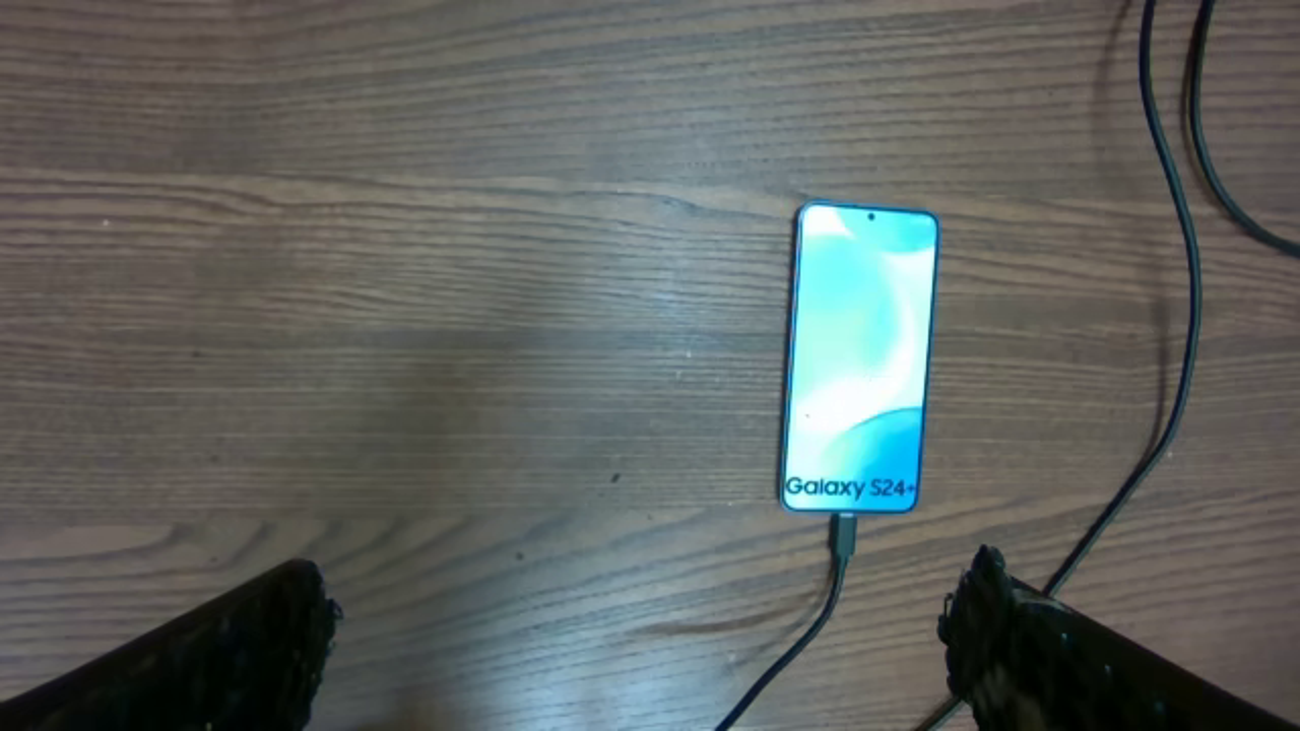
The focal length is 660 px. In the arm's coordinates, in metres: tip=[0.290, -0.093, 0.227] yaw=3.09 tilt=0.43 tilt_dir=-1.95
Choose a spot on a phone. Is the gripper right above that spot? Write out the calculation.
Phone: pixel (864, 244)
Where the gripper would land: (579, 411)
Error right in the picture ~ 0.143 m
Error up in the picture ~ 0.084 m
Picture right, in the arm's axes = (cos(yaw), sin(yaw)) = (cos(3.09), sin(3.09)) = (-0.999, 0.052)
Picture up, in the arm's axes = (-sin(yaw), cos(yaw)) = (-0.052, -0.999)
Move = error right * picture right + error up * picture up = 0.143 * (-0.999, 0.052) + 0.084 * (-0.052, -0.999) = (-0.147, -0.076) m
Goal = tip + move = (0.290, -0.093) + (-0.147, -0.076) = (0.143, -0.169) m
Distance to move = sqrt((-0.147)**2 + (-0.076)**2) = 0.165 m
Lined up (within 0.02 m)? 0.165 >= 0.02, so no
